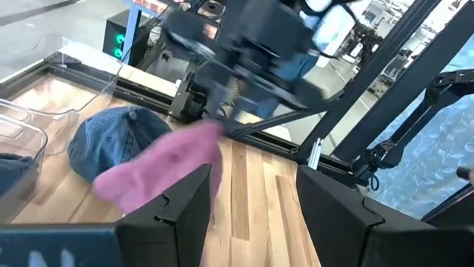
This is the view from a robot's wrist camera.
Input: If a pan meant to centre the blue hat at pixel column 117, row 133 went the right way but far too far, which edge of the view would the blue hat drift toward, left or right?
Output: Right.
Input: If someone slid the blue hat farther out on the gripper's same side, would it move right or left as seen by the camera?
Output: Left.
